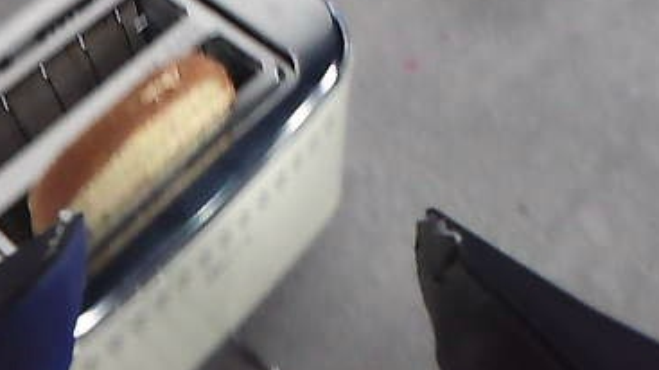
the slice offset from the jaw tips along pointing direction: 19.4 cm
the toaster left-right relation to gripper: left
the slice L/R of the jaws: left
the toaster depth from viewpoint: 35.5 cm
